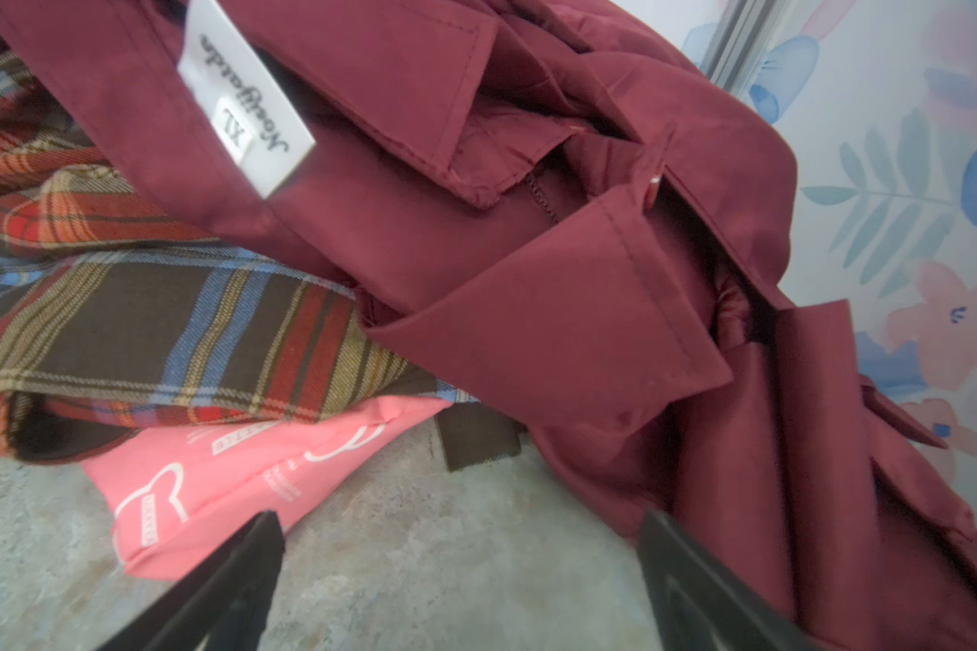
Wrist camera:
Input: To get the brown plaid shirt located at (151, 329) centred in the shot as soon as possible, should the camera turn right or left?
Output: Left.
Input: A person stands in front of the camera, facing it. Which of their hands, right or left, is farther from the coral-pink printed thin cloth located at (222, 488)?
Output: Left.
